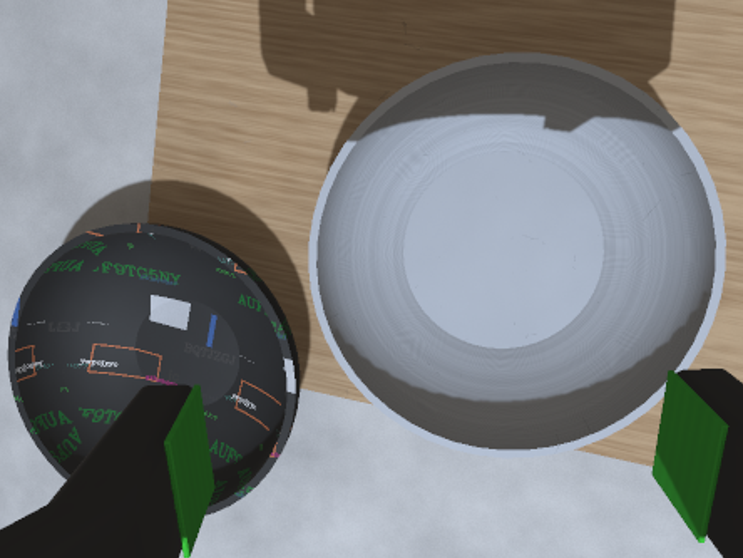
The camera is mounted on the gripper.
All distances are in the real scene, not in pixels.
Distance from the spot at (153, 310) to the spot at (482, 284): 16.8 cm
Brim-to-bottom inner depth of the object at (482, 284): 4.6 cm
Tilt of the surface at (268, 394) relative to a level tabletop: 33°
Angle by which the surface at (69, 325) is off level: 43°
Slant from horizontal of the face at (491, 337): 0°
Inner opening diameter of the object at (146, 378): 13.3 cm
